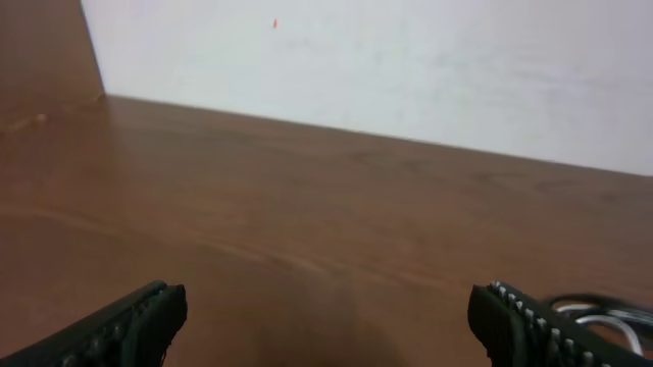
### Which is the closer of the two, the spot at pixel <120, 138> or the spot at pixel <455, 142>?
the spot at pixel <120, 138>

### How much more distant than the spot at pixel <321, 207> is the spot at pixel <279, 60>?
15.8 centimeters

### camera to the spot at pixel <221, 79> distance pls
60.9 centimeters

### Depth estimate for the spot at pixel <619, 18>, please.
47.4 centimeters

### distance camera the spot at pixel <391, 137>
61.6 centimeters

